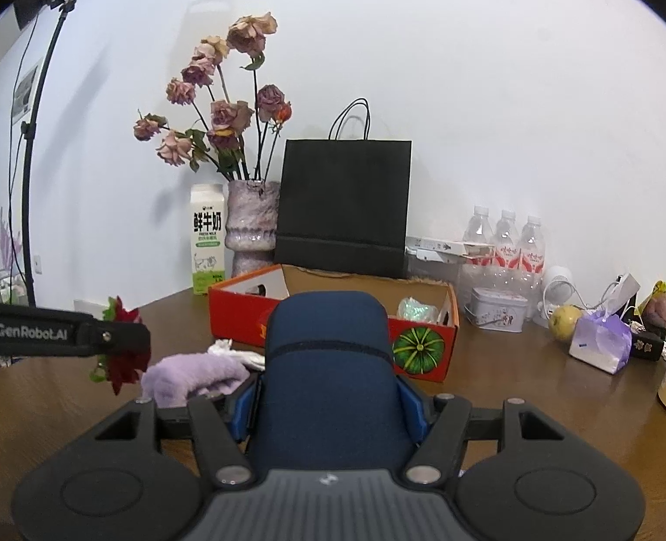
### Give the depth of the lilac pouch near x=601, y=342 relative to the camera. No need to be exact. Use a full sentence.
The range from the camera to the lilac pouch near x=601, y=342 is 37 cm.

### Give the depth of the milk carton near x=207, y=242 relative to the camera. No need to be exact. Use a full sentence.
The range from the camera to the milk carton near x=207, y=242 is 63 cm.

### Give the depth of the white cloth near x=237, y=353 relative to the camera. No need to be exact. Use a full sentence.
The range from the camera to the white cloth near x=237, y=353 is 30 cm.

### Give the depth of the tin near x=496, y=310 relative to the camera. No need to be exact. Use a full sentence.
The range from the camera to the tin near x=496, y=310 is 53 cm.

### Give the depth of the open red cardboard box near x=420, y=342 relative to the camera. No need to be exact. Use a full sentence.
The range from the camera to the open red cardboard box near x=420, y=342 is 34 cm.

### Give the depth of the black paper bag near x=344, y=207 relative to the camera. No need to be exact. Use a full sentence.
The range from the camera to the black paper bag near x=344, y=207 is 60 cm.

